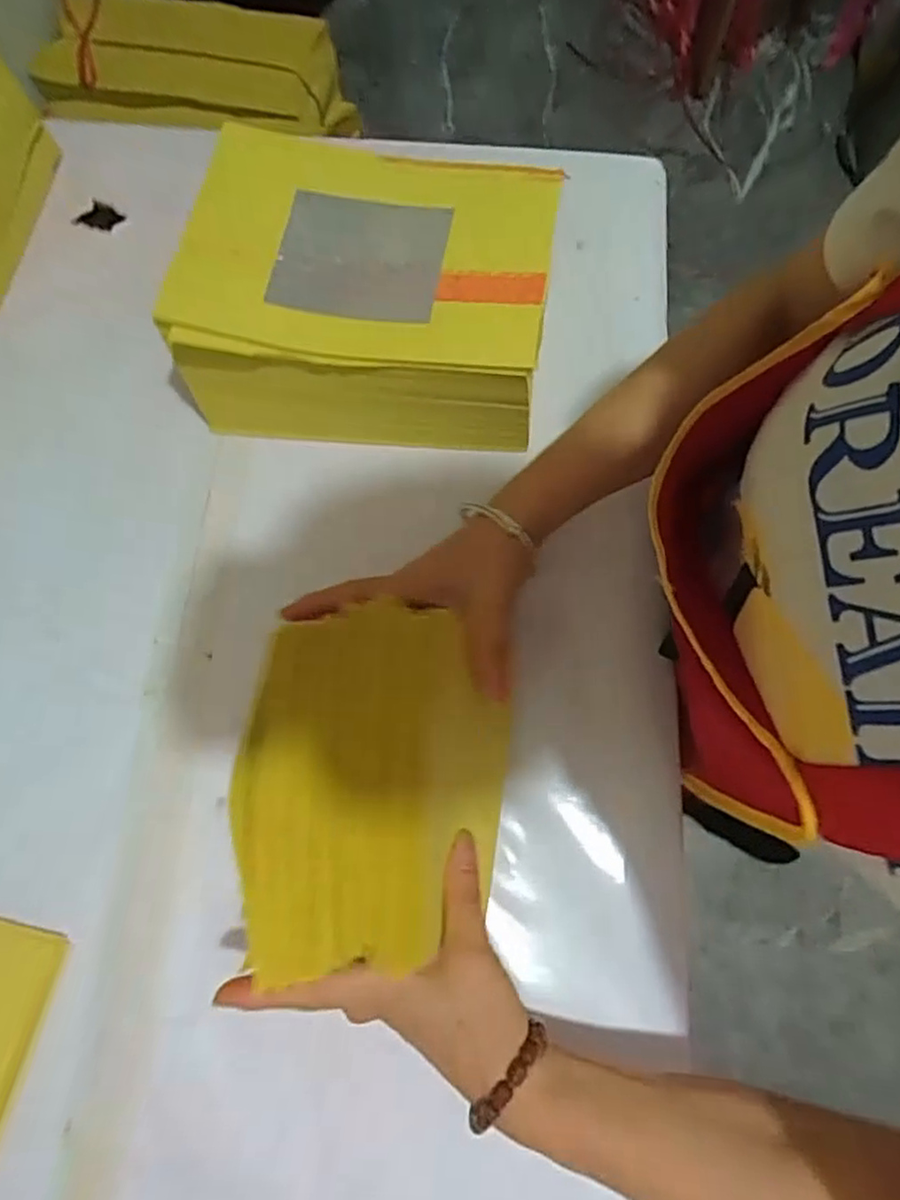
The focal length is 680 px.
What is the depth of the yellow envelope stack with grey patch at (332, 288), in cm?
46.0
